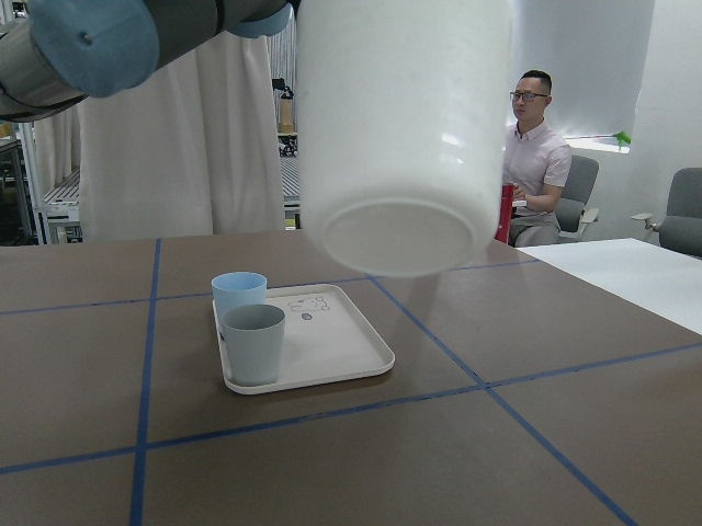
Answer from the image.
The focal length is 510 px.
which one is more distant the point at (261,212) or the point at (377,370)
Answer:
the point at (261,212)
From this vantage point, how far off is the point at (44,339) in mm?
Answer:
around 729 mm
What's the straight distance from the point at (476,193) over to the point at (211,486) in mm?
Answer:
around 420 mm
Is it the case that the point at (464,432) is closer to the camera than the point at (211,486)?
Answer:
no
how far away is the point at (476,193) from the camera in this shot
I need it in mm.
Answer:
around 150 mm
